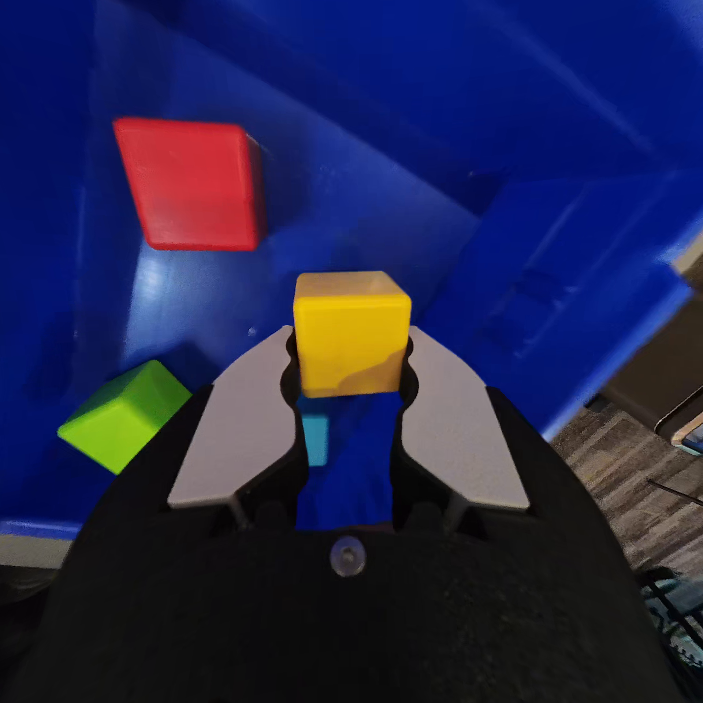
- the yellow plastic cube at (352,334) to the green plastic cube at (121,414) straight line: 127 millimetres.
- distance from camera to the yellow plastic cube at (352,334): 107 millimetres.
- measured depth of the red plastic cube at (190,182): 104 millimetres.
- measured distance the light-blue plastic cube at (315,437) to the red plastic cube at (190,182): 132 millimetres.
